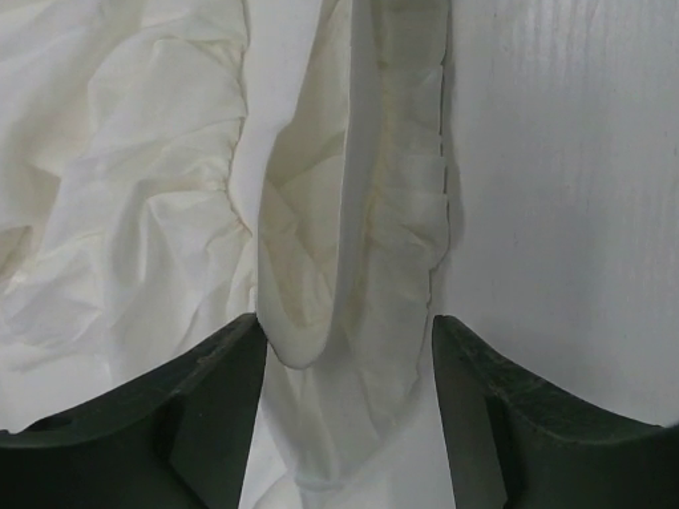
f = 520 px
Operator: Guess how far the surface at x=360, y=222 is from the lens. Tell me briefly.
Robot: The distance from the camera to the surface at x=360, y=222 is 160 millimetres.
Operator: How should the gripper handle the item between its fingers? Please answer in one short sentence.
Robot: Pinch a raised fold gently and lift slowly to avoid pulling or tearing the cloth.
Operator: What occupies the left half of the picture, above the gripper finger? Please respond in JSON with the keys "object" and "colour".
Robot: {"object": "gathered fabric", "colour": "cream white"}
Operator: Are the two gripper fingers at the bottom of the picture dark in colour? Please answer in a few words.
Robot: Yes, both are dark.
